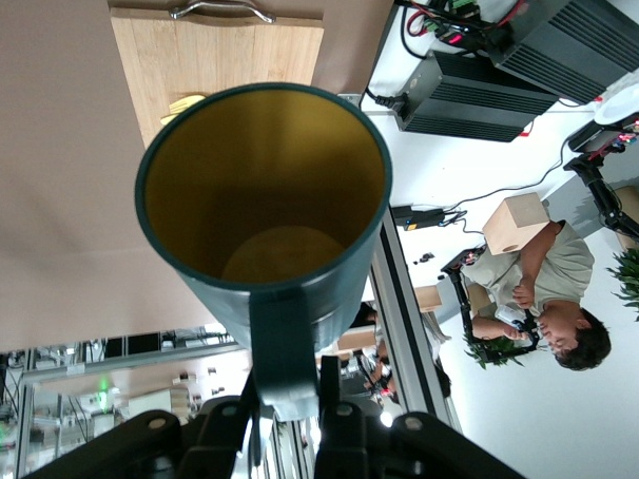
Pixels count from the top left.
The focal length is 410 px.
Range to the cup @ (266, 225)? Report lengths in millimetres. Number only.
205
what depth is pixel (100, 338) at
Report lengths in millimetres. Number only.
1529
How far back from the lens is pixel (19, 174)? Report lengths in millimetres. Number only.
646
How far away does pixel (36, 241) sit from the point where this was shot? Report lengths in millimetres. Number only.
833
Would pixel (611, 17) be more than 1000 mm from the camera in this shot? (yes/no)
No
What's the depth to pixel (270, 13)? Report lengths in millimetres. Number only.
481
